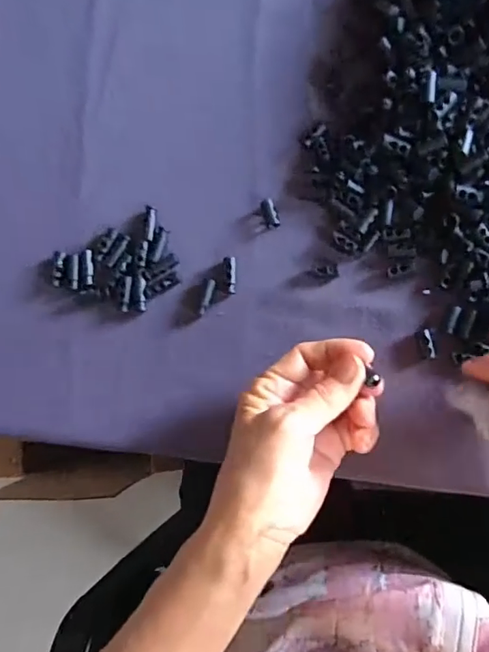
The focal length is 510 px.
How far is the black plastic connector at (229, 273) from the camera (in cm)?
33.9
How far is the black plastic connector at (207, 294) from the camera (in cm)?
33.9
